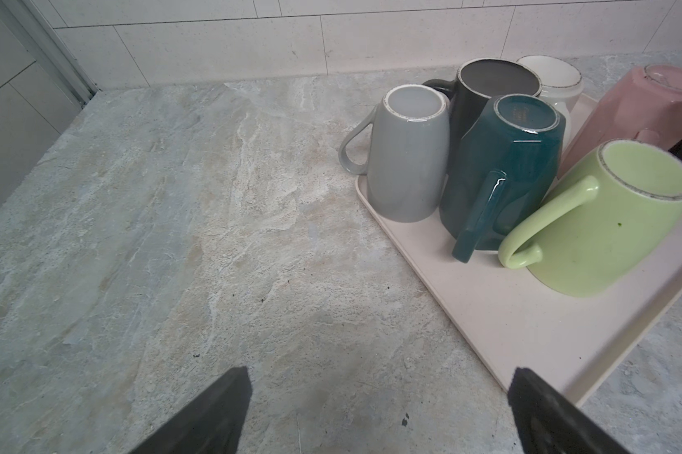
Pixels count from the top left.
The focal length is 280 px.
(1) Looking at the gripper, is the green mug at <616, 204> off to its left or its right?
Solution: Right, as far as I can tell.
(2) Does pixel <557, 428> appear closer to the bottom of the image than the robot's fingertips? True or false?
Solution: True.
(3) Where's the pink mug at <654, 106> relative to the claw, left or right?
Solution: Looks like right.
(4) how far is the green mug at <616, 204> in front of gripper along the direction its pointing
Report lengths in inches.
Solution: About 4.0 inches along the axis.
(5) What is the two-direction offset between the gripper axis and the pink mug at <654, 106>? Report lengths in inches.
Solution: The gripper should go 8.8 inches right and 2.6 inches up.
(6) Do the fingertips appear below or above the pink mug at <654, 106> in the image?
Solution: In the image, the fingertips are below the pink mug at <654, 106>.
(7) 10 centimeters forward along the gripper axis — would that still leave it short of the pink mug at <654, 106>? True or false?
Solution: True.
